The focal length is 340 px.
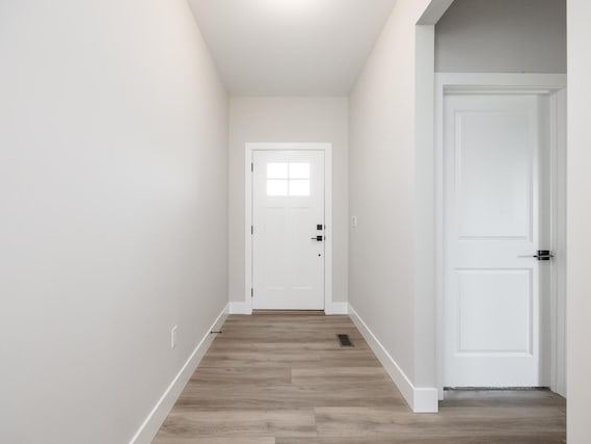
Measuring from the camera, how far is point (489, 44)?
221 centimetres

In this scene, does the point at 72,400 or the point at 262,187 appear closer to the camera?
the point at 72,400

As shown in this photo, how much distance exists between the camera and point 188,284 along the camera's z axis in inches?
96.7

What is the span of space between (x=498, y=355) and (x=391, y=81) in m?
2.09

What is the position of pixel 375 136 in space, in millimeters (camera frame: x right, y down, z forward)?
(712, -757, 2974)

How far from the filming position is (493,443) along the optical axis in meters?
1.72

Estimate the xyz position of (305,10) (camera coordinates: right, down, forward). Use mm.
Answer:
(78, -1561, 2485)

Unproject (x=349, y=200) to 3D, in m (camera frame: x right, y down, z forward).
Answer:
(0.67, -0.27, 4.17)

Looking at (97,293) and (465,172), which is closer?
(97,293)

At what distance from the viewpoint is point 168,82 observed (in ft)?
6.68

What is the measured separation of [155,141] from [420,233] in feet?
5.32

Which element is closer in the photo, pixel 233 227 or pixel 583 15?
pixel 583 15

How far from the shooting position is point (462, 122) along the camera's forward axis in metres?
2.29

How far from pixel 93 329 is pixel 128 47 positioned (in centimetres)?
120

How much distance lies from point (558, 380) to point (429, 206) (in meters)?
1.51

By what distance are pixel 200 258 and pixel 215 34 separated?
6.14 ft

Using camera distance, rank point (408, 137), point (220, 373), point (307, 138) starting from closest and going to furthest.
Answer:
point (408, 137) → point (220, 373) → point (307, 138)

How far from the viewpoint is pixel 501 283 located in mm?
2304

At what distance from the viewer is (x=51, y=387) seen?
3.37ft

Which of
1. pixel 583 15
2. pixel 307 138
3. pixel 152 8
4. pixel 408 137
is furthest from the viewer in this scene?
pixel 307 138

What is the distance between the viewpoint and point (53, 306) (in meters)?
1.03

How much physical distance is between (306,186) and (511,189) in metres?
2.40

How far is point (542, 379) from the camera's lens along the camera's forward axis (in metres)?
2.29
